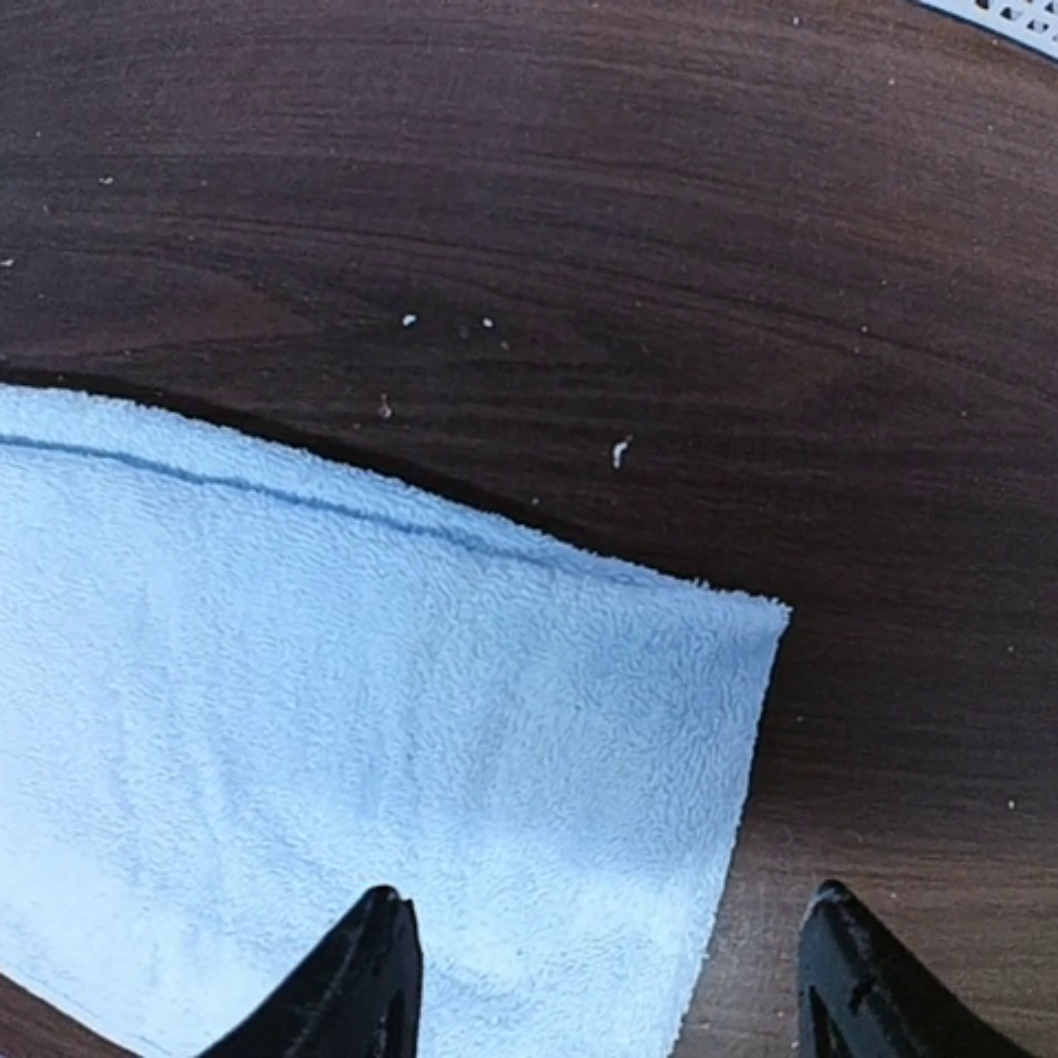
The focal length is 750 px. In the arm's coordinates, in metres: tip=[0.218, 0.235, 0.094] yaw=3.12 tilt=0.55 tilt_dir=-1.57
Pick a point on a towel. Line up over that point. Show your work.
Towel: at (219, 682)
Where the gripper would land: (612, 803)
Offset right in the picture ≈ -0.098 m
Offset up in the picture ≈ 0.027 m
Picture right, in the arm's axes = (cos(yaw), sin(yaw)) = (cos(3.12), sin(3.12)) = (-1.000, 0.022)
Picture up, in the arm's axes = (-sin(yaw), cos(yaw)) = (-0.022, -1.000)
Move = offset right × picture right + offset up × picture up = -0.098 × (-1.000, 0.022) + 0.027 × (-0.022, -1.000) = (0.097, -0.029) m
Target = tip + move = (0.218, 0.235) + (0.097, -0.029) = (0.315, 0.206) m
Length of the move = √(0.097² + (-0.029)²) = 0.101 m
Already lined up (within 0.02 m)? 0.101 ≥ 0.02, so no
